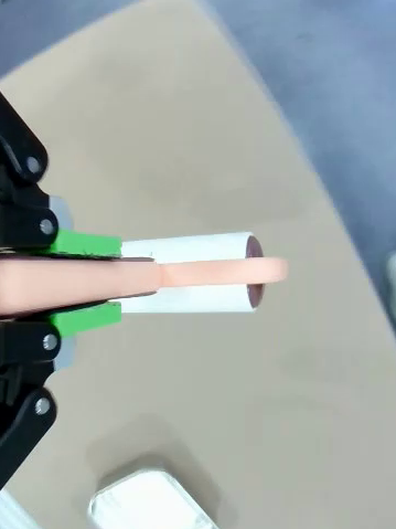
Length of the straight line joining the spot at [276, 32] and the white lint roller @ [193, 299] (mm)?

around 1400 millimeters

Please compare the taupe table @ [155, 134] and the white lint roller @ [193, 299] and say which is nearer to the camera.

the white lint roller

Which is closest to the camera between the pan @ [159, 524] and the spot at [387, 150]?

the pan @ [159, 524]

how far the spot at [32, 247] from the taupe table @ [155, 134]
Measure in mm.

around 386 millimeters

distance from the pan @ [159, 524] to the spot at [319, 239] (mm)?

around 469 millimeters

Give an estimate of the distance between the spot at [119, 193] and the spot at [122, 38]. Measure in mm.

around 206 millimeters

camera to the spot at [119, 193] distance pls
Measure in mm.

around 465 millimeters

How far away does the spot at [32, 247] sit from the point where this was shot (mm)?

around 109 millimeters

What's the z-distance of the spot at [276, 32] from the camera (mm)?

around 1270 millimeters

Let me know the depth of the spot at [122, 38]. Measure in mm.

around 452 millimeters

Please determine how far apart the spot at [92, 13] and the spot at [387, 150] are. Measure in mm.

around 1181 millimeters

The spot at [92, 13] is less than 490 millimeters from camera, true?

nope

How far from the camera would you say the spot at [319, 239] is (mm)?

around 494 millimeters

